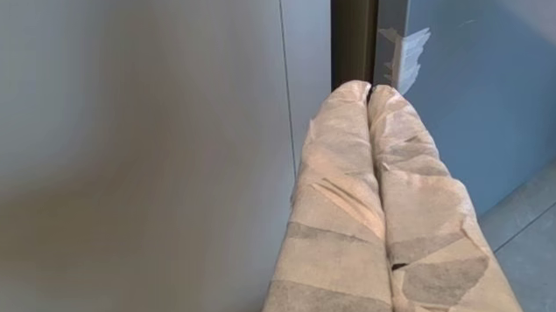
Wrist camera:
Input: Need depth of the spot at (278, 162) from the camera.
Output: It's roughly 78.9 centimeters from the lens.
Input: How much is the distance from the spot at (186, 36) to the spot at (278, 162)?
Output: Just about 27.8 centimeters.
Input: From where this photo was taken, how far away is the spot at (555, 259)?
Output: The camera is 120.5 centimeters from the spot at (555, 259).
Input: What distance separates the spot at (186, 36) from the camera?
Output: Somewhere near 55.6 centimeters.
